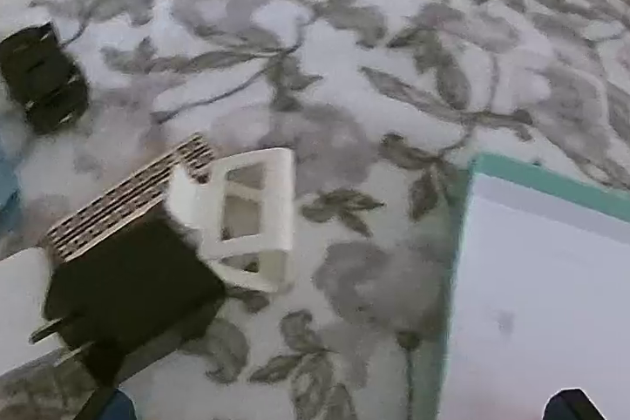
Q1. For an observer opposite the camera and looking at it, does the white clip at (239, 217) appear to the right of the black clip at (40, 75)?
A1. No

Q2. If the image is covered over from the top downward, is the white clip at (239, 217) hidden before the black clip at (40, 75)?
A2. No

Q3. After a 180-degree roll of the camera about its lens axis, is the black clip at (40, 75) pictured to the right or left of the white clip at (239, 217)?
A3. Right

